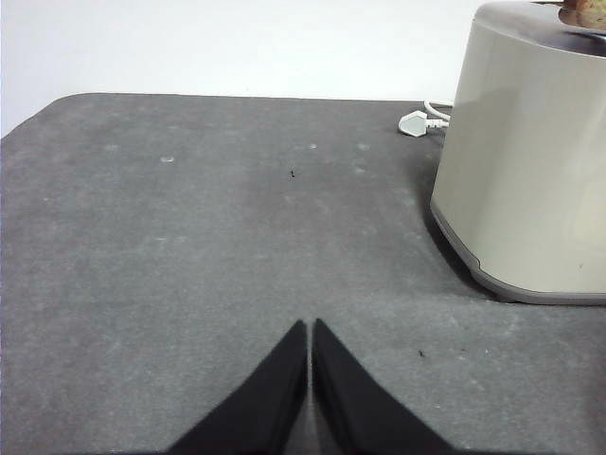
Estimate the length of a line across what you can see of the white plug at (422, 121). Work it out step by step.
Actual span ≈ 3.1 cm
Edge pixels: (418, 111), (426, 132)
Apparent span = √((426 - 418)² + (132 - 111)²) = 22 px
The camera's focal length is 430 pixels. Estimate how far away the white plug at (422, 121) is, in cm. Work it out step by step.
Distance from the camera = focal length · actual span / apparent span = 430 · 3.1 / 22 = 60.6 cm
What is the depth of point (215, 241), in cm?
36.6
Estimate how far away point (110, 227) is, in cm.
37.7
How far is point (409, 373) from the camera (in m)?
0.260
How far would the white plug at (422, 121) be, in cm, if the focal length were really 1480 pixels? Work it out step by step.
Distance from the camera = focal length · actual span / apparent span = 1480 · 3.1 / 22 = 208.5 cm
